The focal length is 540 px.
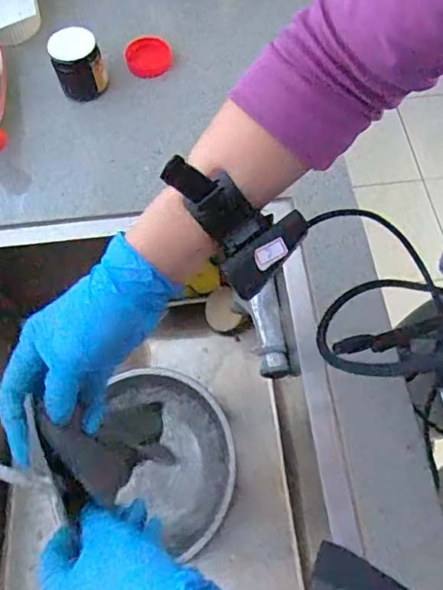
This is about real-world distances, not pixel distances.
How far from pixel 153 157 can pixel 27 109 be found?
18.7 centimetres

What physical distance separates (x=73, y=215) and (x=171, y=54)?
0.257 metres

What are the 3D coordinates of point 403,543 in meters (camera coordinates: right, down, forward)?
(0.147, 0.192, 0.479)

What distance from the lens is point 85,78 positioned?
61.2 cm

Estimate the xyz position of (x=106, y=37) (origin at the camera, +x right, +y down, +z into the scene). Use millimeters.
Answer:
(-149, -333, 640)

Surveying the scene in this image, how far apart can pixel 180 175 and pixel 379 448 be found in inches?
12.36

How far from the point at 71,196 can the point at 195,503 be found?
375 millimetres

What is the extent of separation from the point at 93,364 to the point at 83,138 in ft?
1.131

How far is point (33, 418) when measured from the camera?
1.259ft

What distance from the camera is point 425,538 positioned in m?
0.478

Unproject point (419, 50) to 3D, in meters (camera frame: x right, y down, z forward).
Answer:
(0.112, -0.139, 0.280)

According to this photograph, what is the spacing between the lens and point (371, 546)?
0.483m

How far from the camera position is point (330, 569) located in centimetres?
31.7

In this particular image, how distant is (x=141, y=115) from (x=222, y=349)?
0.341 m

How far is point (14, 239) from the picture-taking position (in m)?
0.590

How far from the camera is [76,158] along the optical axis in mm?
623

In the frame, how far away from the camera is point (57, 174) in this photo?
61.9cm

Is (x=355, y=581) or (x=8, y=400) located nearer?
(x=355, y=581)

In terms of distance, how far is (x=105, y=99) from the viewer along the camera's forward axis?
0.639m
